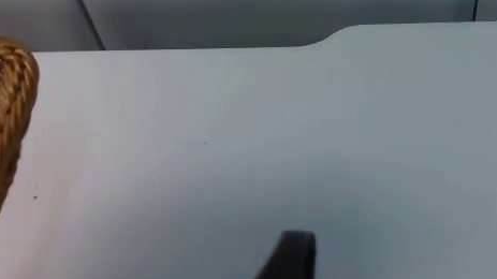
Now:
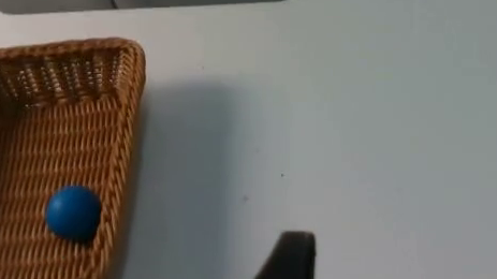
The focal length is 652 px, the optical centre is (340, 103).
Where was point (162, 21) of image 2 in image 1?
[155, 70]
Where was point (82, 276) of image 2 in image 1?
out of view
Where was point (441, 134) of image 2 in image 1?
out of view
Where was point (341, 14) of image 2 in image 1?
[380, 68]
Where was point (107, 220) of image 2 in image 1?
out of view
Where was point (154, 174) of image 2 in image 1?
out of view
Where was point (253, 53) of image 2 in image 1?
[269, 121]
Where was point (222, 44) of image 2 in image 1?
[230, 106]
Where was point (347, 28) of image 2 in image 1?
[387, 89]
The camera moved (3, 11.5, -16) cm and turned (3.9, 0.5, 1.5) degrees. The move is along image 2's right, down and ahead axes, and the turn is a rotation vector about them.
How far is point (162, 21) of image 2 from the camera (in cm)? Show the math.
In image 1: (155, 70)
Lens distortion: small
With the camera's turn undone = (155, 70) rotated by (-3.9, -0.5, -1.5) degrees = (149, 119)
Disparity in y = 119 − 21 = 98 px
Pixels from centre = 119 − 103 = 16 px
Depth = (focal length × move down − pixels from centre × move ahead) ÷ disparity = (652 × 11.5 − 16 × (-16)) ÷ 98 = (7498 − (-256)) ÷ 98 = 7754 ÷ 98 = 79.1 cm
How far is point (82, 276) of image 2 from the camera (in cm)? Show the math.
In image 1: out of view, so can't triangulate
Depth by eye ≈ 47.8 cm
